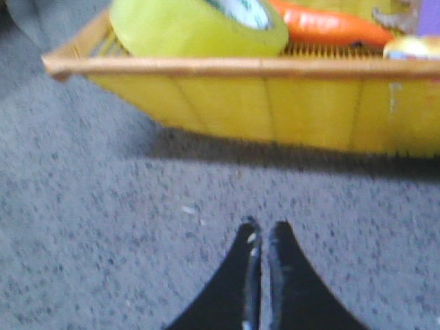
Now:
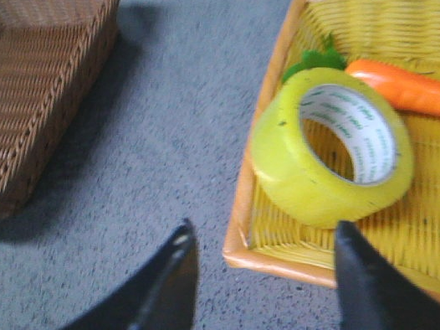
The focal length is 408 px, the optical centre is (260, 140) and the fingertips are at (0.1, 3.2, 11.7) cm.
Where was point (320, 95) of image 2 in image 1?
out of view
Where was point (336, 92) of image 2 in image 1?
out of view
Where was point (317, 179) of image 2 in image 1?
out of view
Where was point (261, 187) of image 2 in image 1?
[114, 32]
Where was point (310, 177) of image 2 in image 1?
out of view
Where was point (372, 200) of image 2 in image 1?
[239, 28]
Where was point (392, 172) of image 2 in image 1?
[265, 29]
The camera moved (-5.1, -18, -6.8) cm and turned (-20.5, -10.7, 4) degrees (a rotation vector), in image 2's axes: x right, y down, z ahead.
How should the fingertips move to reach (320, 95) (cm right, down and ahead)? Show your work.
In image 1: out of view, so can't triangulate
Estimated depth ≈ 30.3 cm
Right of the camera = (x - centre x) × depth / focal length = (320 - 260) × 30.3 / 408 = 4.5 cm
Down from the camera = (y - centre y) × depth / focal length = (95 - 140) × 30.3 / 408 = -3.3 cm
Offset = (right, down, depth) - fingertips = (4.5, -3.3, 30.3) - (0.1, 3.2, 11.7) = (4.4, -6.5, 18.6) cm
Is that point where the fingertips would close? no
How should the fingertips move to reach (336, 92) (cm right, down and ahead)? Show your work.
In image 1: out of view, so can't triangulate
Estimated depth ≈ 30.9 cm
Right of the camera = (x - centre x) × depth / focal length = (336 - 260) × 30.9 / 408 = 5.8 cm
Down from the camera = (y - centre y) × depth / focal length = (92 - 140) × 30.9 / 408 = -3.6 cm
Offset = (right, down, depth) - fingertips = (5.8, -3.6, 30.9) - (0.1, 3.2, 11.7) = (5.7, -6.8, 19.2) cm
Is that point where the fingertips would close? no
